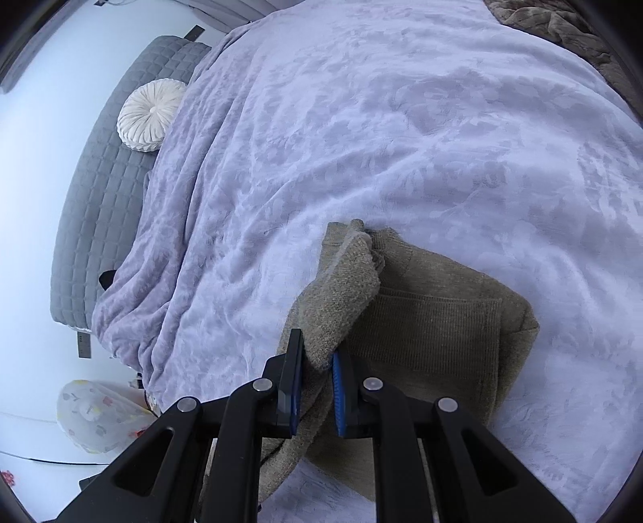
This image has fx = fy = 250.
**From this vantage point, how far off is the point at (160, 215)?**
65.1 cm

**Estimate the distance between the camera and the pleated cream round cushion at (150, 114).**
68.3 cm

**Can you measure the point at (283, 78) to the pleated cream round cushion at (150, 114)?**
66.8 cm

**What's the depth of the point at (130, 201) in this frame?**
81.0 cm

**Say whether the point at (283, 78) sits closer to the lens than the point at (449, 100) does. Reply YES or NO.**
NO

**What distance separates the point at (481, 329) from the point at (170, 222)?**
71.4 cm

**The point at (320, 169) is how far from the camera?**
31.0 cm

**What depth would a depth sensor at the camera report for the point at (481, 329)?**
17.5 cm

